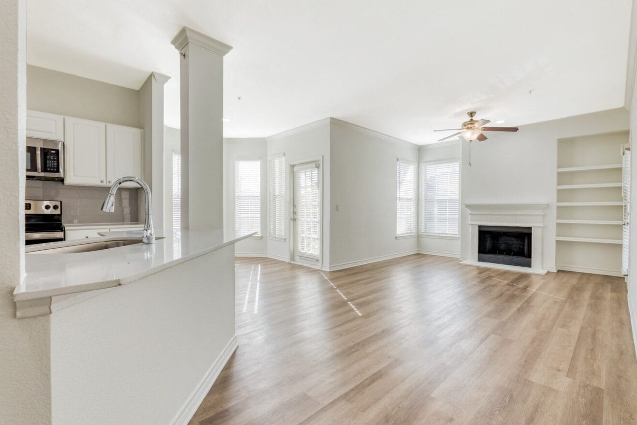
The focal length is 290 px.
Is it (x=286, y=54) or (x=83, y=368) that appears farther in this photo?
(x=286, y=54)

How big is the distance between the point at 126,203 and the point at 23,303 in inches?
147

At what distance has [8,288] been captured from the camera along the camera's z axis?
0.75m

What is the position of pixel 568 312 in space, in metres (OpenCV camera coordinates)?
(2.80, 1.12, 3.24)

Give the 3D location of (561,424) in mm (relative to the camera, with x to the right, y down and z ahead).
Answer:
(1338, 1165, 1597)

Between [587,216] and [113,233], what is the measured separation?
23.1ft

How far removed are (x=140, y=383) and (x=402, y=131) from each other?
6.05 meters

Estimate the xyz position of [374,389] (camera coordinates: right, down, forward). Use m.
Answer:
(0.36, 1.14, 1.89)

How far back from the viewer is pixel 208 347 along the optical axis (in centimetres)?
196

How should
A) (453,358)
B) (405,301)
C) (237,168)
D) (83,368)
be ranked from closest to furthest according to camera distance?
1. (83,368)
2. (453,358)
3. (405,301)
4. (237,168)

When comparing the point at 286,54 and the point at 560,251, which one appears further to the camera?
the point at 560,251

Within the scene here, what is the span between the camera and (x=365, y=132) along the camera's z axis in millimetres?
5977

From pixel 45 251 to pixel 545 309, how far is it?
185 inches

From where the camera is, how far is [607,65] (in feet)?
10.5

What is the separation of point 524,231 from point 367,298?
386cm

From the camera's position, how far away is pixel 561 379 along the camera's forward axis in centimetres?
200

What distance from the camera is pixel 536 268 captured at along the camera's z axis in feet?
17.4

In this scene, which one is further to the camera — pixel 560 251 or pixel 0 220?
pixel 560 251

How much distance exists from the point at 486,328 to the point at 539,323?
638 millimetres

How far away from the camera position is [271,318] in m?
3.11

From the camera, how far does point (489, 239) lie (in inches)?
236

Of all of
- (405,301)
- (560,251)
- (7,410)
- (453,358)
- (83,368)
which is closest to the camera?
(7,410)

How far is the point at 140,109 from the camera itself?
395 centimetres
